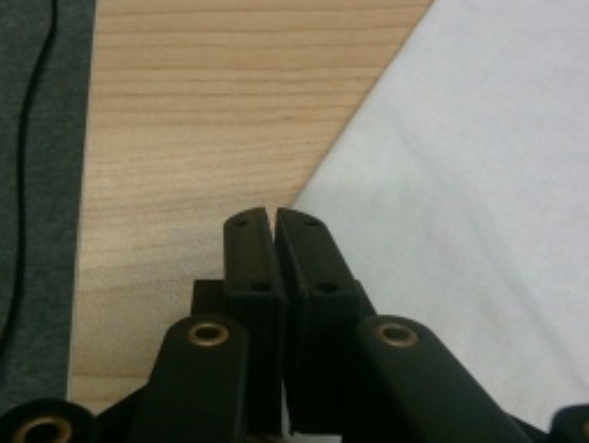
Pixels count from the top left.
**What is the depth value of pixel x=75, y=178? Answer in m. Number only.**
0.899

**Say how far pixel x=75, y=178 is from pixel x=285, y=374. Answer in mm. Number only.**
923

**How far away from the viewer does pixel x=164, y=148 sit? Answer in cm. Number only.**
13.7

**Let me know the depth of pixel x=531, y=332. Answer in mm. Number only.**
130

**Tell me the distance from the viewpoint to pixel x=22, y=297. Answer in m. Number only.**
0.787

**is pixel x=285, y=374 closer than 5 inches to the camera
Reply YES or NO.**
YES

